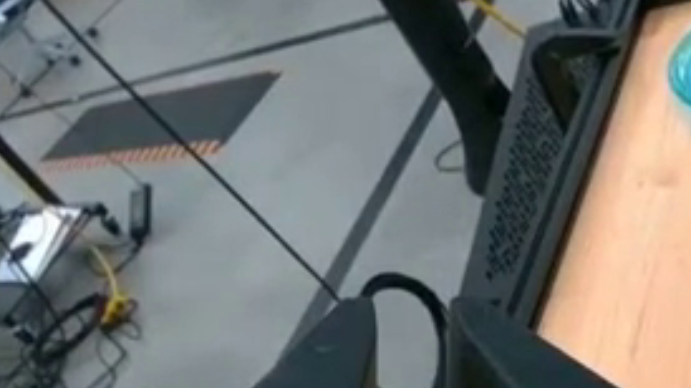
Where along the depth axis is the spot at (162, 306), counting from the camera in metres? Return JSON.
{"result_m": 2.61}
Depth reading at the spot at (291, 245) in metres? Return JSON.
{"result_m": 2.44}
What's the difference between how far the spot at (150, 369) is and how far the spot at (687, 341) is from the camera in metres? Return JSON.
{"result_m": 1.94}
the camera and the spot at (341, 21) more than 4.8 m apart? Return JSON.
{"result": false}
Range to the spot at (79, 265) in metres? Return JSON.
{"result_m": 3.07}
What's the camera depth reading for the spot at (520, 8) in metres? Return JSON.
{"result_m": 2.71}
